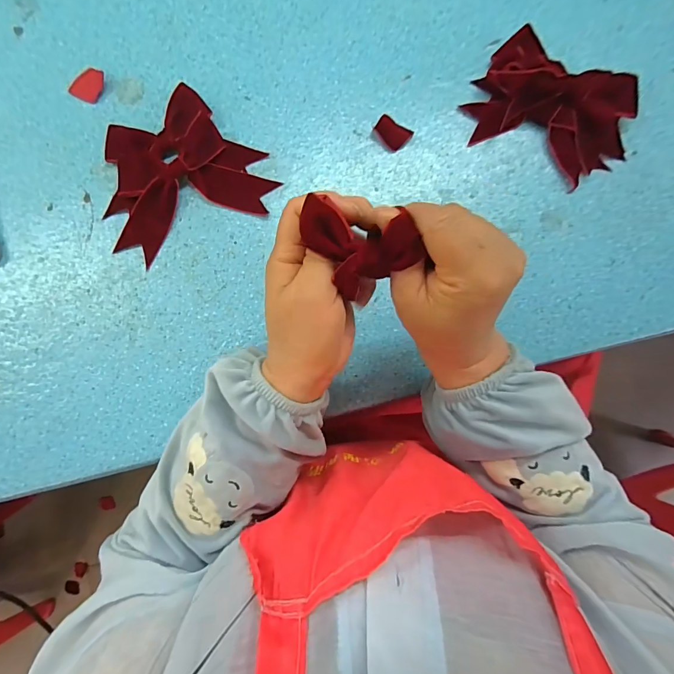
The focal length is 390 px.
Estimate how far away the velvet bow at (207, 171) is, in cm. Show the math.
Endpoints: (113, 253), (275, 181)
True span ≈ 17.2 cm
Apparent span = √((275 − 113)² + (253 − 181)²) = 177 px
Distance from the camera = focal length × true span ÷ apparent span = 390 × 17.2 ÷ 177 = 37.9 cm
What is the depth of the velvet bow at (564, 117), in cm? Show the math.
Endpoints: (471, 82), (625, 154)
True span ≈ 15.7 cm
Apparent span = √((625 − 471)² + (154 − 82)²) = 170 px
Distance from the camera = focal length × true span ÷ apparent span = 390 × 15.7 ÷ 170 = 36.0 cm
